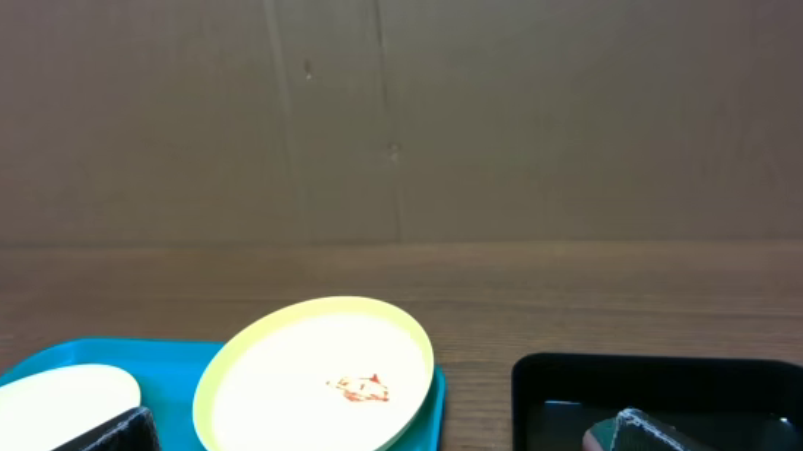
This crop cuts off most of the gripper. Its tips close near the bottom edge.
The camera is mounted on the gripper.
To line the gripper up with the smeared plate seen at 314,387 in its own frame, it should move 6 cm left and 18 cm down.
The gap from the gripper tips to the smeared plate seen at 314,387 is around 30 cm.
